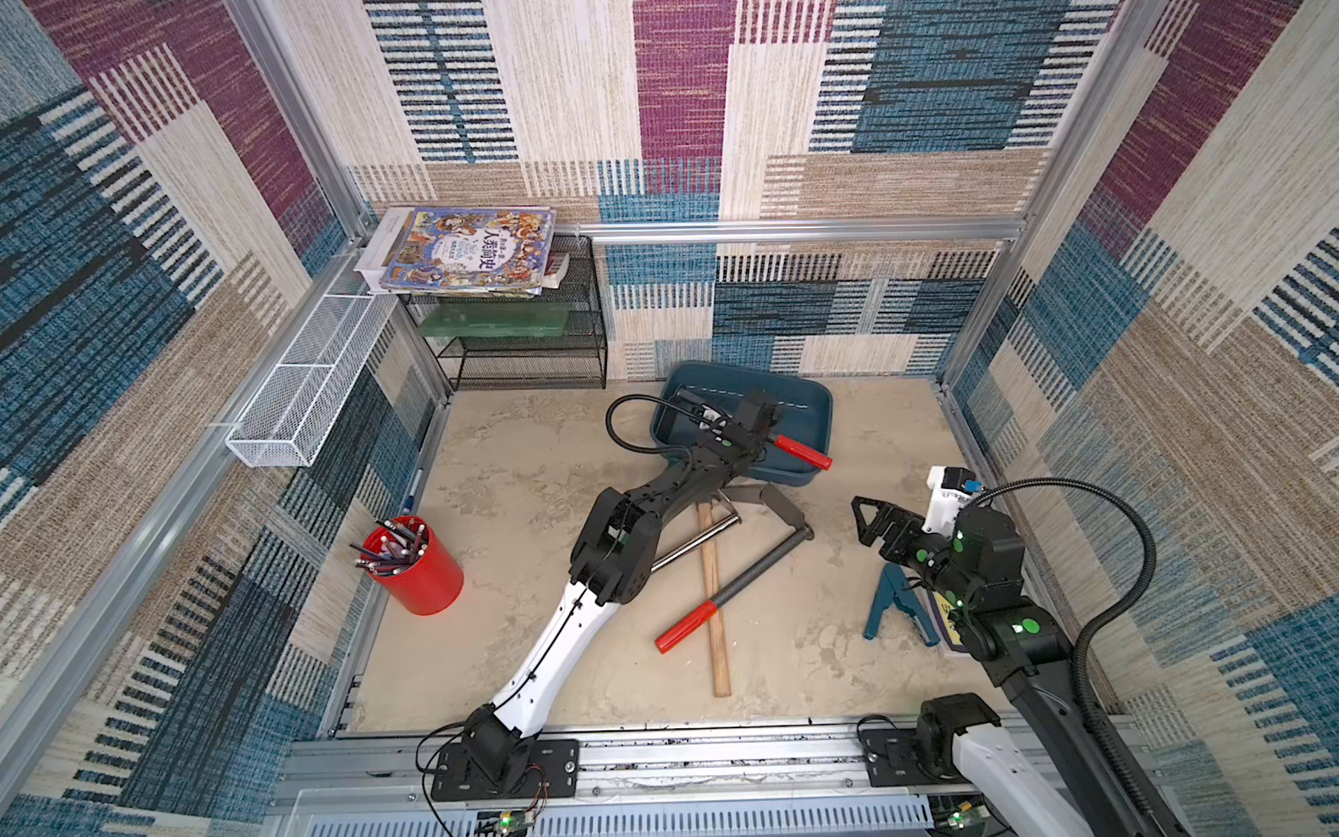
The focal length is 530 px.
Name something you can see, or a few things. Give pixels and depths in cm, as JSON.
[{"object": "black wire shelf rack", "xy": [567, 361], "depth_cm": 121.6}, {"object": "green board on shelf", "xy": [449, 318], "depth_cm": 101.2}]
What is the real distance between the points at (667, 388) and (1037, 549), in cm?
77.4
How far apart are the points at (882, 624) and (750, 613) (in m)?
0.22
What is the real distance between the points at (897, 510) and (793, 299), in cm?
58.3
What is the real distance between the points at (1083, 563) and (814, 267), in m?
0.70
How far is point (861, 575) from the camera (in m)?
0.94
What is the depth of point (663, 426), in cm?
107.1
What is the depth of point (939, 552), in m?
0.65
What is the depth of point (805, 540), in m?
0.96
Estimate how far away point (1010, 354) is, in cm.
105.3
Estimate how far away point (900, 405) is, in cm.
120.2
